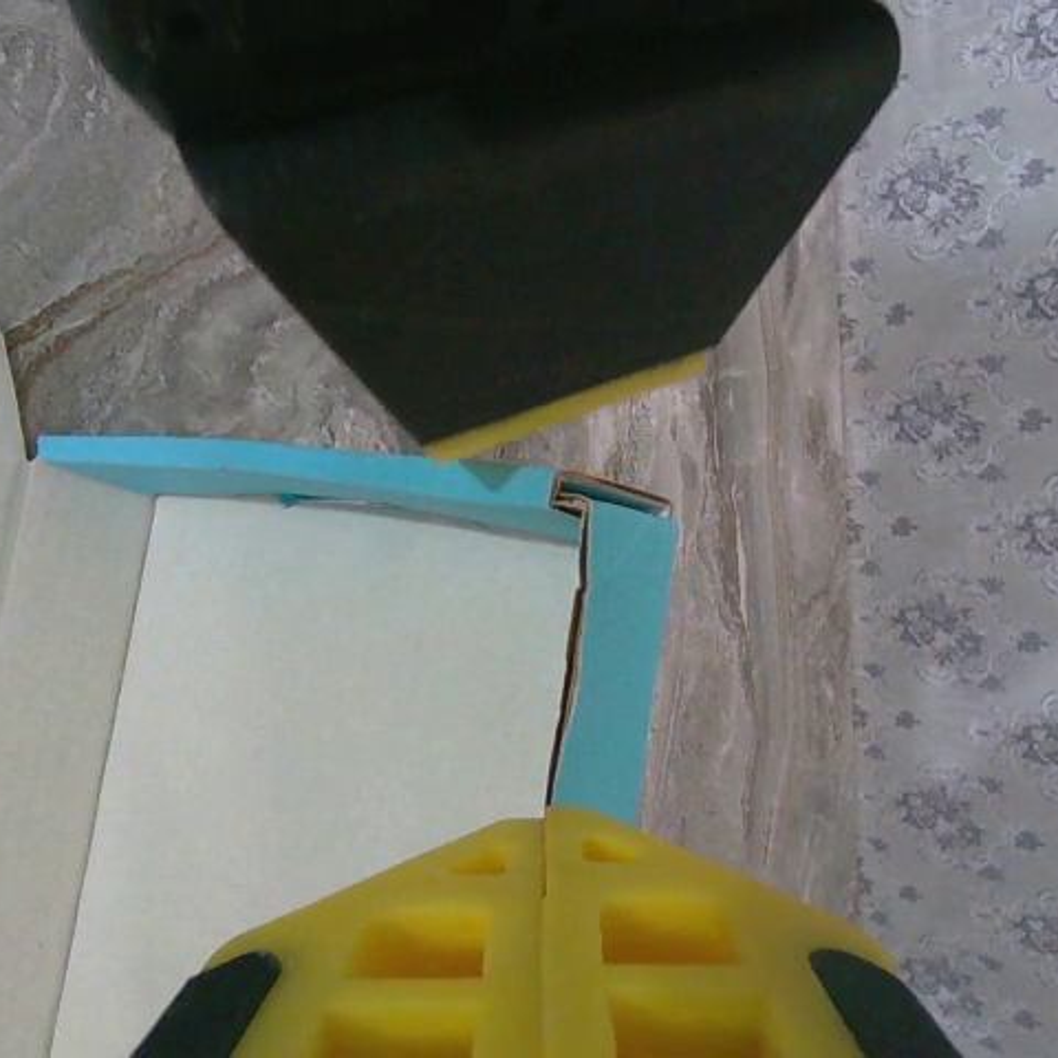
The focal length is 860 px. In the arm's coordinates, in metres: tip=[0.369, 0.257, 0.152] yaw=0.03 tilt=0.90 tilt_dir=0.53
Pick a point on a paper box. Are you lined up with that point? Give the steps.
Paper box: at (159, 688)
Where the gripper would land, going straight down: (76, 682)
Gap right in the picture ≈ 0.011 m
Gap up in the picture ≈ -0.001 m
Picture right, in the arm's axes = (cos(yaw), sin(yaw)) = (cos(0.03), sin(0.03)) = (1.000, 0.030)
Picture up, in the arm's axes = (-sin(yaw), cos(yaw)) = (-0.030, 1.000)
Move = gap right · picture right + gap up · picture up = 0.011 · (1.000, 0.030) + (-0.001) · (-0.030, 1.000) = (0.011, -0.001) m
Goal = tip + move = (0.369, 0.257) + (0.011, -0.001) = (0.380, 0.256) m
Length of the move = √(0.011² + (-0.001)²) = 0.011 m
Lined up (within 0.02 m)? 0.011 < 0.02, so yes
